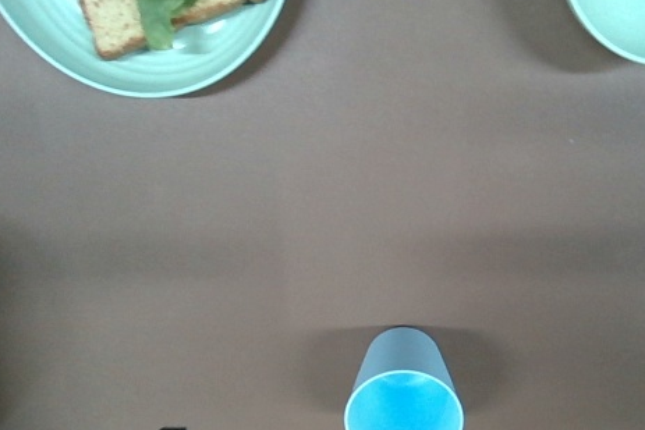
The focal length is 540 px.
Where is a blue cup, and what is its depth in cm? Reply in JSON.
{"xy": [404, 418], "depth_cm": 40.2}
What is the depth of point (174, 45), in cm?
35.1
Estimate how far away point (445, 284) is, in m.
0.41
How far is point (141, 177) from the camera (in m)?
0.39
